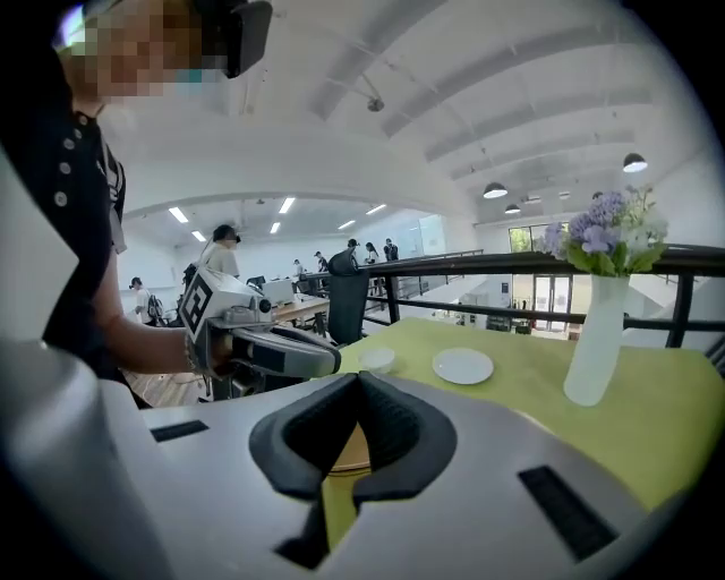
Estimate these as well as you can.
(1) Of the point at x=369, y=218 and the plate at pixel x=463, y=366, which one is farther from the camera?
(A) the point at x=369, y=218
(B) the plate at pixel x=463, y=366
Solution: A
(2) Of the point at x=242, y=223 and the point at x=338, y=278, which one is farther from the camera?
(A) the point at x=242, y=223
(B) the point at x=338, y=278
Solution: A
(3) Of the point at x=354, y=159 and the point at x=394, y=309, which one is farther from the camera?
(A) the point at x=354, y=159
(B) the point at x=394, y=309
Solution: A
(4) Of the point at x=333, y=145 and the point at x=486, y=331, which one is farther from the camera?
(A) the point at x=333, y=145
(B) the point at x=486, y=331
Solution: A
